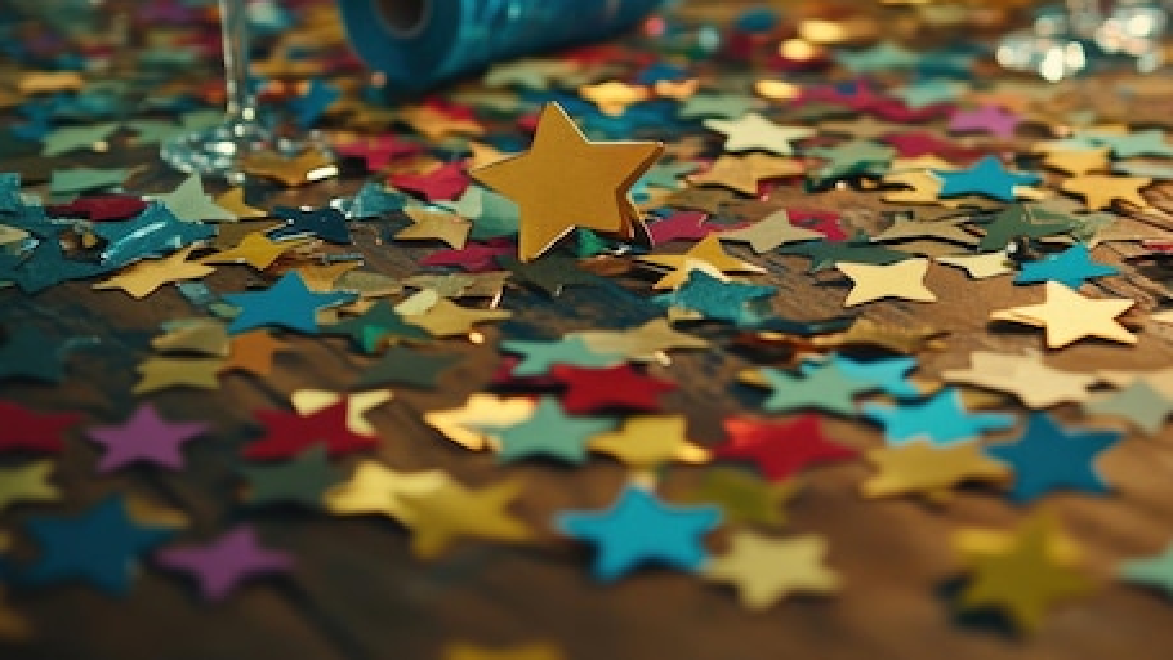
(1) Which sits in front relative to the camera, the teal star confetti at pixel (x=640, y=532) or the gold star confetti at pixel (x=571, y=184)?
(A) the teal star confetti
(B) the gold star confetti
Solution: (A) the teal star confetti
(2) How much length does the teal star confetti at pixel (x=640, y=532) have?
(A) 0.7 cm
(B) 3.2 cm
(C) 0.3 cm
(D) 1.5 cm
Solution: (B) 3.2 cm
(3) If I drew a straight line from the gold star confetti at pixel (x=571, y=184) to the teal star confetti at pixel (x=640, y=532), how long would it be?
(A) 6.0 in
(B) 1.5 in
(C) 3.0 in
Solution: (A) 6.0 in
